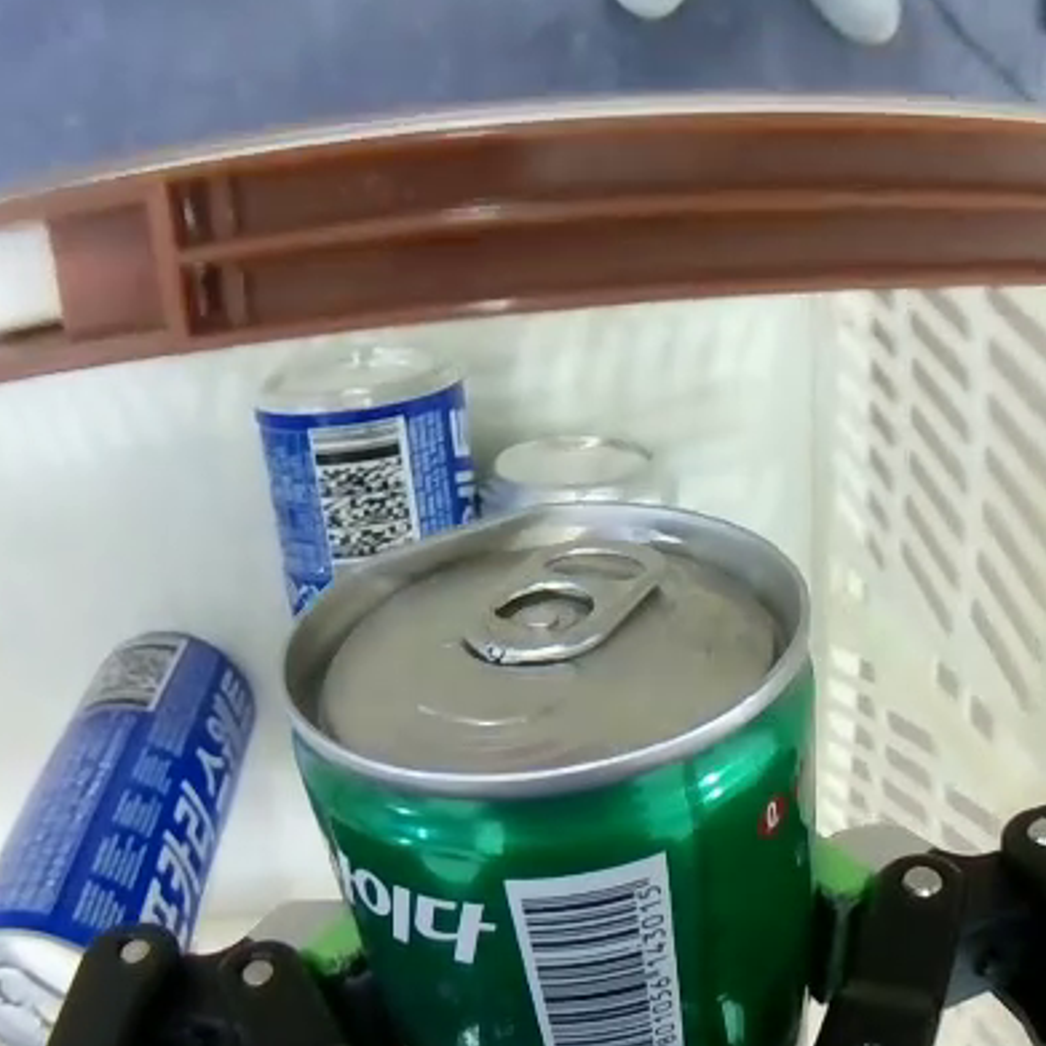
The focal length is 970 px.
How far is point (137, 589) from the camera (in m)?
0.28
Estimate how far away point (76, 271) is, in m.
0.06
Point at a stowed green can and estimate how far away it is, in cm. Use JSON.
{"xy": [555, 702], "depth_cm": 9.8}
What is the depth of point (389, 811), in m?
0.09
